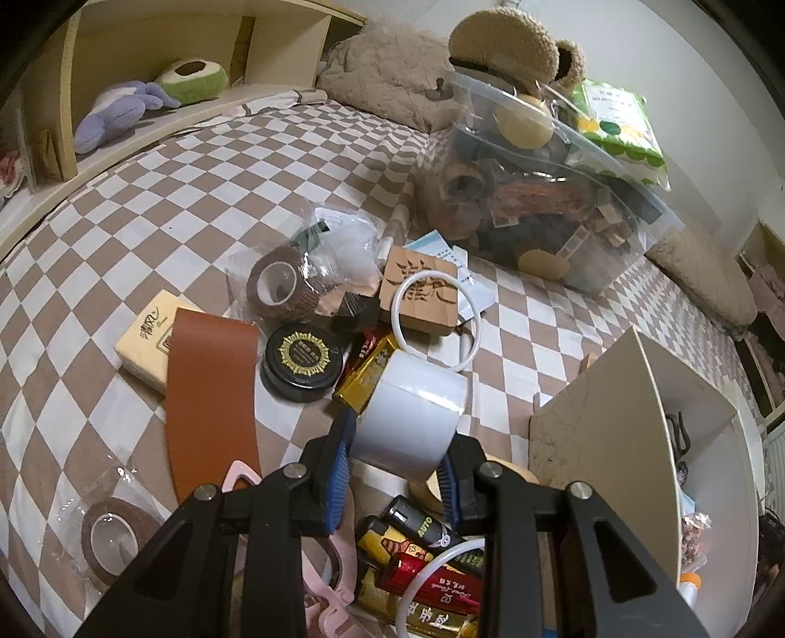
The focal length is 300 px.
In the wrist camera image, does the white tape roll at <407, 426> need to be moved right or left to be at the brown tape roll at <279, 291>?

Left

Would carrying the white tape roll at <407, 426> to the gold wrapper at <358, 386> move it farther from the camera or closer to the camera?

Farther

is a 6 cm opening between the fingers wide enough for the white tape roll at <407, 426>?

Yep

